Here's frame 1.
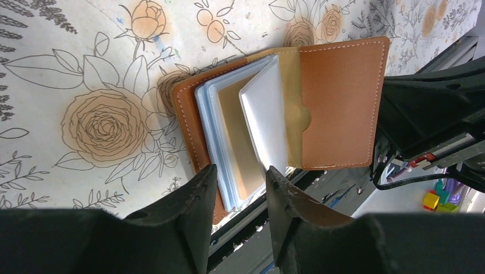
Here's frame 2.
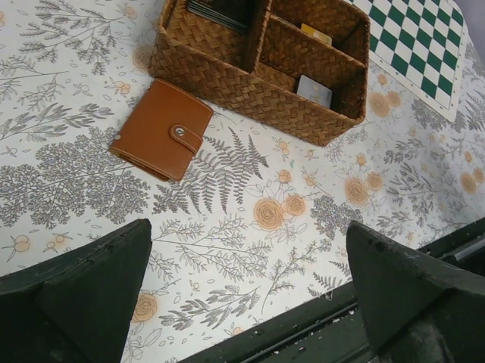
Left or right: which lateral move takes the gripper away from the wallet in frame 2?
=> Right.
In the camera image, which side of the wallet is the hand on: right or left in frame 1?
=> Left.
